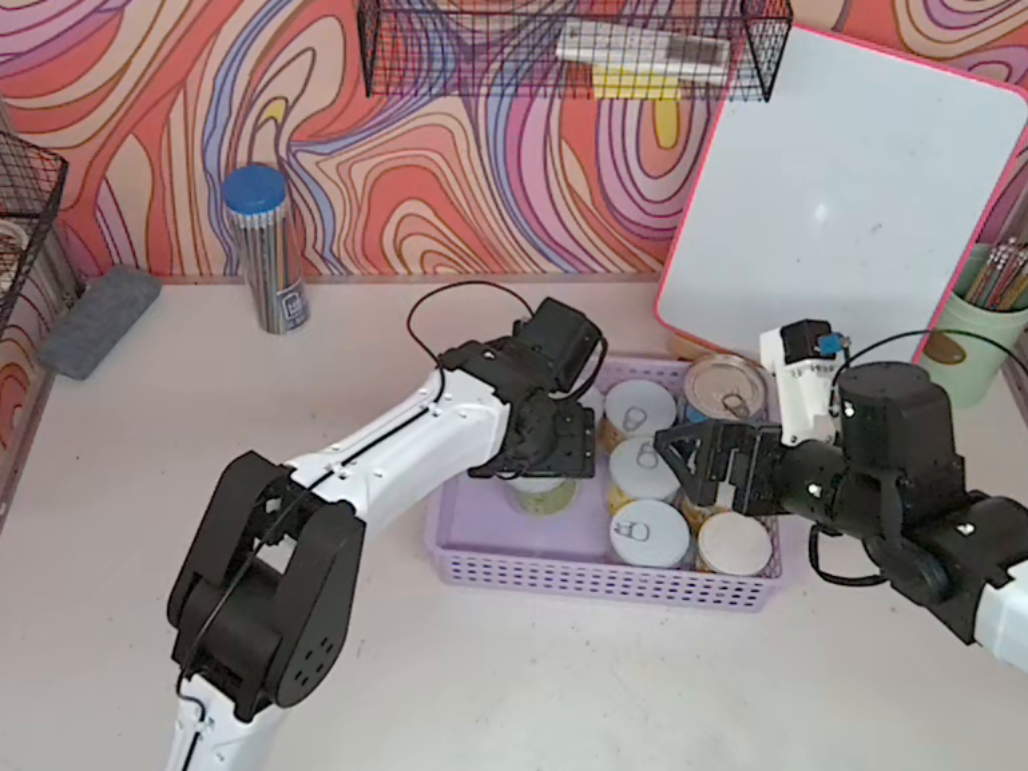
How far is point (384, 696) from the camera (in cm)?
90.1
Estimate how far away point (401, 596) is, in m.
0.965
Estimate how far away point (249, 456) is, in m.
0.581
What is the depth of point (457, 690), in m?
0.909
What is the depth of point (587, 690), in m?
0.904
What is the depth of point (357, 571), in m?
0.572
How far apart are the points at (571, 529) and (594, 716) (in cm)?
18.6
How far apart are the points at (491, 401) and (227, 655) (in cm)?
24.0
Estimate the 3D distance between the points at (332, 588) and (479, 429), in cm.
17.4
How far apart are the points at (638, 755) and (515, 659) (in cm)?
13.9
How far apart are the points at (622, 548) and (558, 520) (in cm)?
8.1
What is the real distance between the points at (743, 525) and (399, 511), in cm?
43.8
